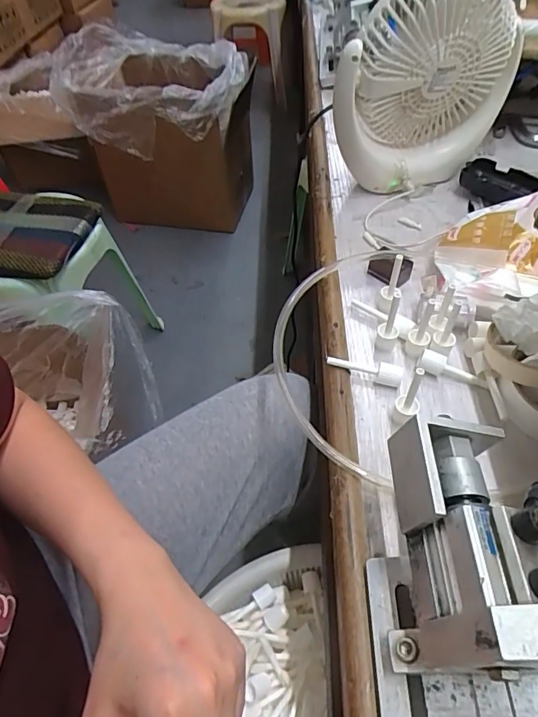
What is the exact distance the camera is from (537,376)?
0.349m

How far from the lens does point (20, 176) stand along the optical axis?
177.7 centimetres

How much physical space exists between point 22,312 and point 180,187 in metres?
0.797

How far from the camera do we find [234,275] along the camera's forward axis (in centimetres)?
153.7

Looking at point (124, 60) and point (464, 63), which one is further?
point (124, 60)

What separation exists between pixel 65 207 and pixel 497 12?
2.965 ft

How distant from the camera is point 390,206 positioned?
1.803 feet

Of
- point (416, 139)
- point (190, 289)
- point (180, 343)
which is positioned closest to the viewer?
point (416, 139)

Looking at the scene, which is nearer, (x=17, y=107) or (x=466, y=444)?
(x=466, y=444)

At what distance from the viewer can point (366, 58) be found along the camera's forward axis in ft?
1.519

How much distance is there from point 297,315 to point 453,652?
689 mm

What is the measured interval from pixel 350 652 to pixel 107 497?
19.0cm

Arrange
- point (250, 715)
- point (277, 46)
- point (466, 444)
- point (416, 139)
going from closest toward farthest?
point (466, 444)
point (250, 715)
point (416, 139)
point (277, 46)

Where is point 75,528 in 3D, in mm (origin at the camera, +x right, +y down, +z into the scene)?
(-129, 113, 307)

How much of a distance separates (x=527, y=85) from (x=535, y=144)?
0.602ft

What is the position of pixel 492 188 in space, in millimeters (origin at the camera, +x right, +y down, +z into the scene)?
(271, -205, 557)

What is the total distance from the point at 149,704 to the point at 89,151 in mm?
1720

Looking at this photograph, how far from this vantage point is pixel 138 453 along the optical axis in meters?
0.438

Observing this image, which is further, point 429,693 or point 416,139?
point 416,139

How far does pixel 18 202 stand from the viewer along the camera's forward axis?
1036mm

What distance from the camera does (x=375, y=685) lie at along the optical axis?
25.7cm

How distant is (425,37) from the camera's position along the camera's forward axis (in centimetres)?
44.8

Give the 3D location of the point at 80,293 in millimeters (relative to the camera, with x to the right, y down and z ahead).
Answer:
(-343, -118, 838)
